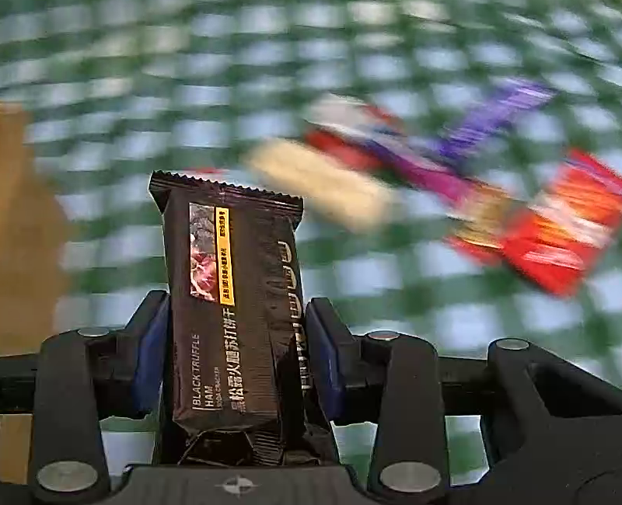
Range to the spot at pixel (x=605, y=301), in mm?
365 mm.
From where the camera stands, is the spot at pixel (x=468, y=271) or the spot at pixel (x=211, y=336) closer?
the spot at pixel (x=211, y=336)
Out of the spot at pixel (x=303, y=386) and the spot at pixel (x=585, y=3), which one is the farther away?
That would be the spot at pixel (x=585, y=3).
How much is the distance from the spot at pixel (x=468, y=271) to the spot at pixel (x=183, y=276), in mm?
Around 298 mm.
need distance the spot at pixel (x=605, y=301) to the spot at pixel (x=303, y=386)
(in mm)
It comes to 317 mm.
